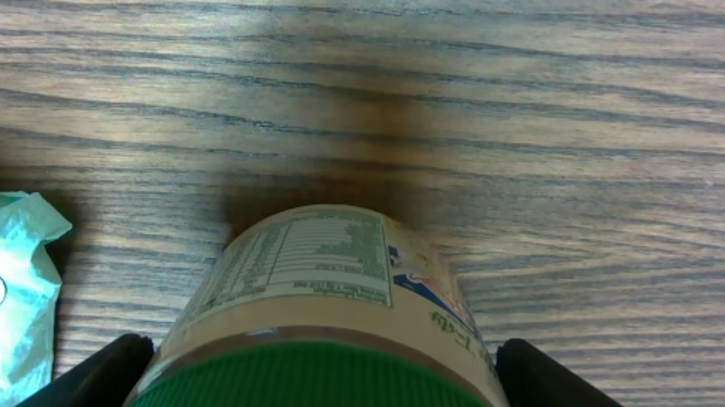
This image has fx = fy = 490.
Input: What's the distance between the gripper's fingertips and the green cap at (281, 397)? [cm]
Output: About 3.9cm
